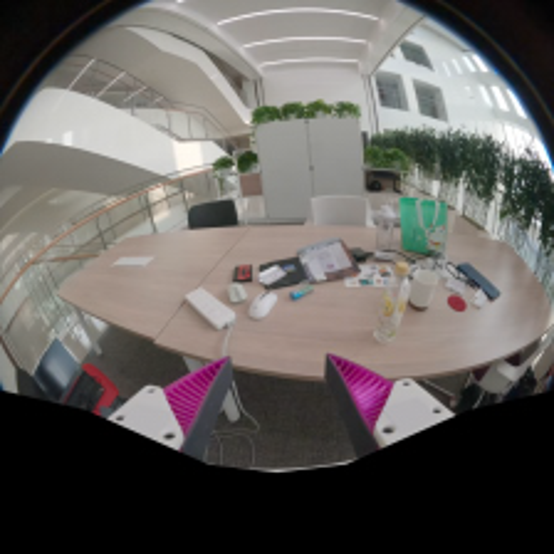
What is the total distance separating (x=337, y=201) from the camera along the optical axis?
1290 millimetres

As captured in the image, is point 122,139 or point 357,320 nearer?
point 357,320

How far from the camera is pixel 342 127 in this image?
2.498 meters

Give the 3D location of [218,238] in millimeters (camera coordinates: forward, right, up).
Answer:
(1286, -359, 228)

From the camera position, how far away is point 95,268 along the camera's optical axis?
1219mm

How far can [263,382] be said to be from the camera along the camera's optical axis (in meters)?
1.212

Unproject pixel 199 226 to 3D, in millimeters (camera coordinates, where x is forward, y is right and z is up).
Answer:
(1816, -699, 443)

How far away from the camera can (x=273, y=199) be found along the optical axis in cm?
323.9

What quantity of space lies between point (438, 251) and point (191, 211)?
1.923 m

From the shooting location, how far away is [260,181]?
10.477 feet

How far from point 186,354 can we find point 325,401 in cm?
86.3

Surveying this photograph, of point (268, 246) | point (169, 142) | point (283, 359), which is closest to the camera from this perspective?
point (283, 359)

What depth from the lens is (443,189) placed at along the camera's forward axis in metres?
2.959

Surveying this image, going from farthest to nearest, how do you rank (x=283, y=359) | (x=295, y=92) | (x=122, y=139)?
(x=295, y=92) → (x=122, y=139) → (x=283, y=359)

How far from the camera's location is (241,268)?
90.6 cm

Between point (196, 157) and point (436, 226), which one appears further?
point (196, 157)

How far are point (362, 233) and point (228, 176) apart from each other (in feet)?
9.705

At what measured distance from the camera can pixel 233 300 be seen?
721 millimetres

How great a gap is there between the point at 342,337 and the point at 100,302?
3.641ft

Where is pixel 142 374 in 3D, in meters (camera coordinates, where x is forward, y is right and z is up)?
(1.206, -0.972, -0.711)

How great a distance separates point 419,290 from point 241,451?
1.092 meters

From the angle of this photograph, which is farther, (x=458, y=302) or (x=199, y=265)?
(x=199, y=265)

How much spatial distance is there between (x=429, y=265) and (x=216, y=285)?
0.899 meters
